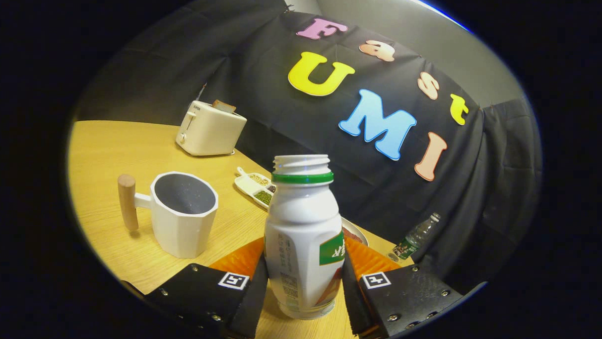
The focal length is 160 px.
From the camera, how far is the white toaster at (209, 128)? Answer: 40.4 cm.
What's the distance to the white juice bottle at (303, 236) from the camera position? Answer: 8.5 cm.
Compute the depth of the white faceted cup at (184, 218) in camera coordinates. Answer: 11.0 cm.
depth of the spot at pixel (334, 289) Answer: 9.4 cm.
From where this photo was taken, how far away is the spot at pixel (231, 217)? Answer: 27.7 cm.
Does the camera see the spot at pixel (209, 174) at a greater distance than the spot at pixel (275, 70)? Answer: No.
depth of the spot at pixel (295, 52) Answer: 70.6 cm.
